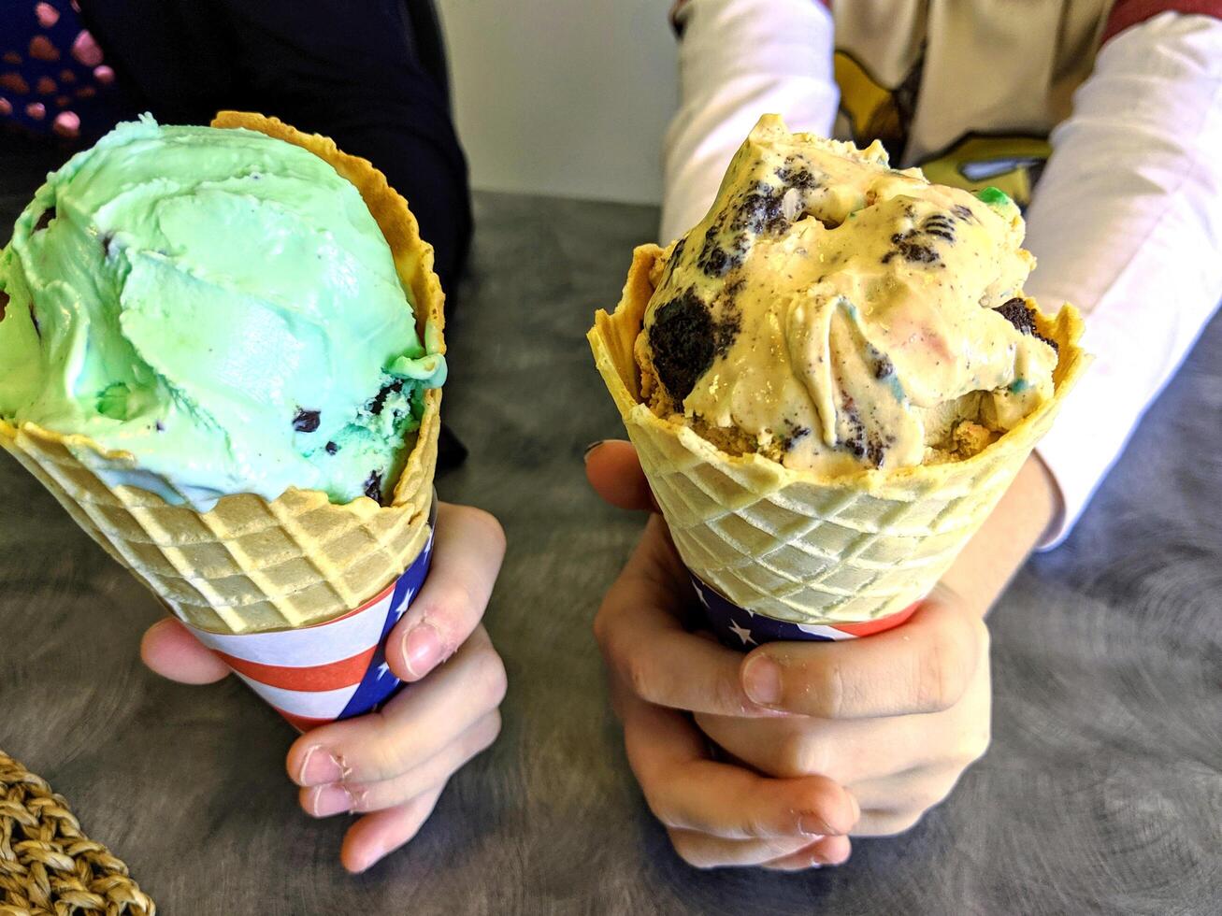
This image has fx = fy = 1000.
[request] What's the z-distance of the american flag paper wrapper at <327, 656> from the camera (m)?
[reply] approximately 0.177 metres
